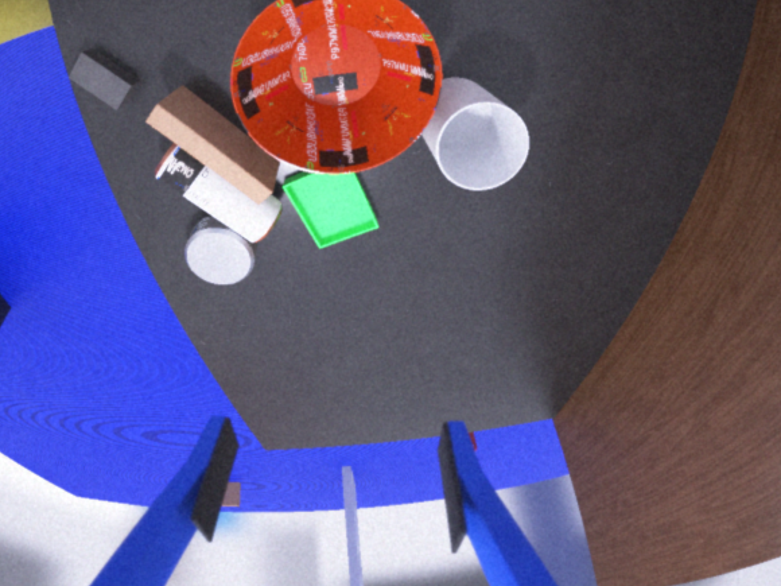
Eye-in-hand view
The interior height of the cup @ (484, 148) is 8.7 centimetres.
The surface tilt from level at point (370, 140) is 66 deg.
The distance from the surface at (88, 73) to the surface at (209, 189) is 18.1 centimetres.
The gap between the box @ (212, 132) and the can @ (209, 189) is 0.6 centimetres.
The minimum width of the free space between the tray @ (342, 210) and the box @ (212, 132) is 1.7 centimetres.
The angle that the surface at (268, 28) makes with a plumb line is 23 deg.
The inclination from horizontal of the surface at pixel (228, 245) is 0 deg.
